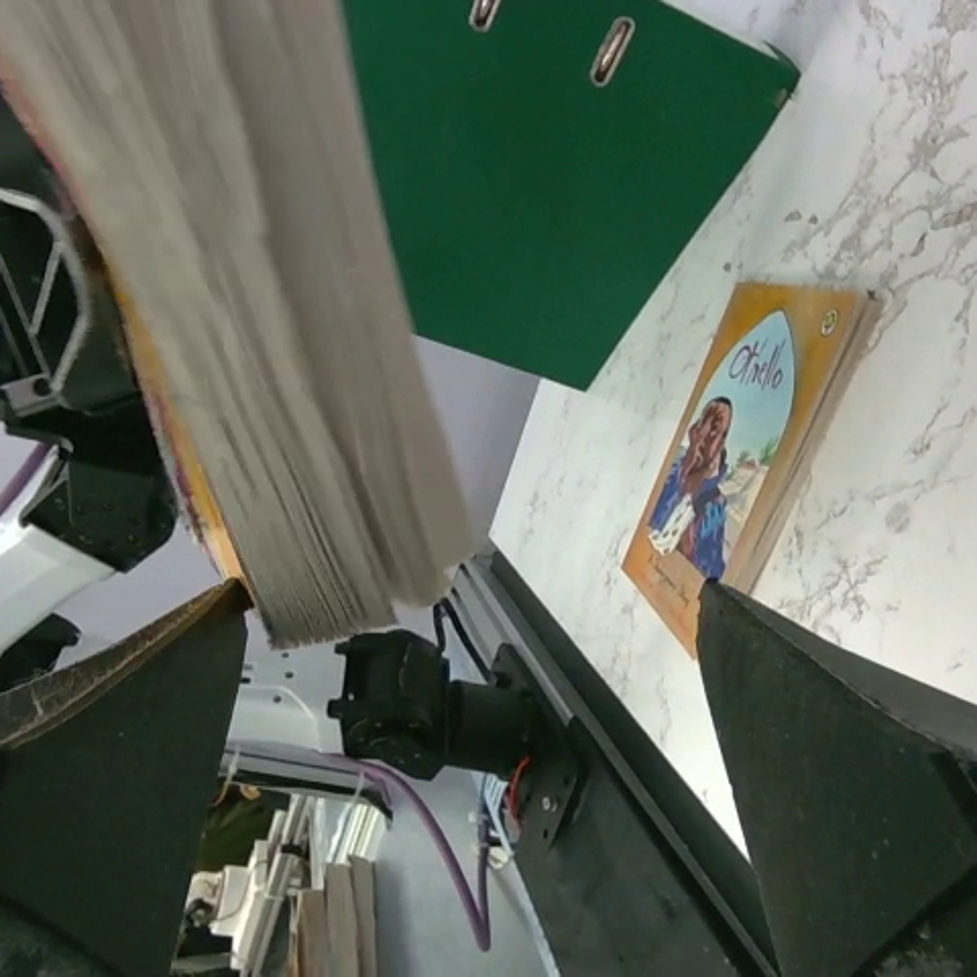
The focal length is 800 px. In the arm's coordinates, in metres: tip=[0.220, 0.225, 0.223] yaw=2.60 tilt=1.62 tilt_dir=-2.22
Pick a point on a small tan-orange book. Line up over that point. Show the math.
Small tan-orange book: at (790, 345)
Going straight down, the gripper lands at: (470, 601)
Offset right in the image ≈ -0.034 m, after correcting for the viewing angle (in raw pixels, the point is right of the landing spot)
Offset up in the image ≈ 0.260 m
Image right, in the arm's axes = (cos(yaw), sin(yaw)) = (cos(2.60), sin(2.60)) = (-0.857, 0.516)
Image up, in the arm's axes = (-sin(yaw), cos(yaw)) = (-0.516, -0.857)
Move = offset right × image right + offset up × image up = -0.034 × (-0.857, 0.516) + 0.260 × (-0.516, -0.857) = (-0.105, -0.240) m
New position = tip + move = (0.220, 0.225) + (-0.105, -0.240) = (0.115, -0.015) m
Length of the move = √((-0.105)² + (-0.240)²) = 0.262 m
Lined up to begin with (within 0.02 m)? 0.262 ≥ 0.02, so no
